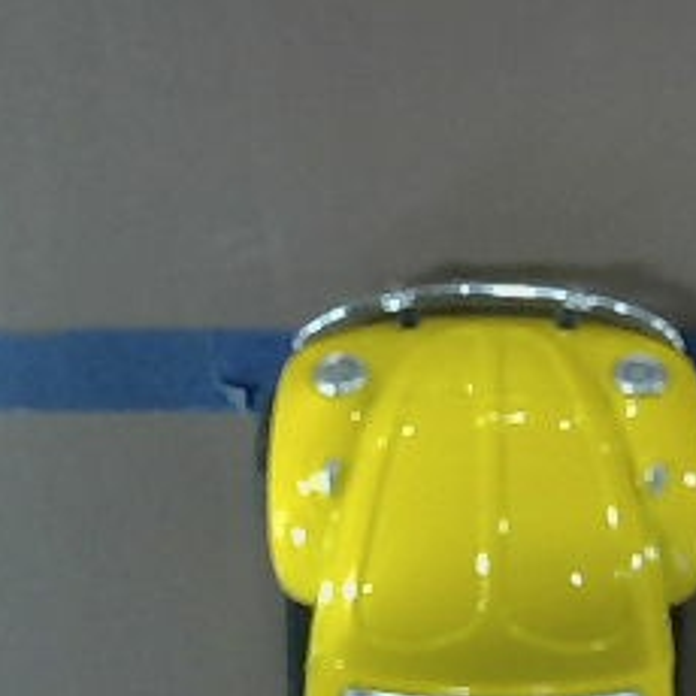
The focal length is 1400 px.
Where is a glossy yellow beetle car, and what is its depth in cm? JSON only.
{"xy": [488, 470], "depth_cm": 13.7}
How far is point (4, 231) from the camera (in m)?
0.17
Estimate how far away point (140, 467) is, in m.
0.17
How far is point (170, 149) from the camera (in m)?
0.16
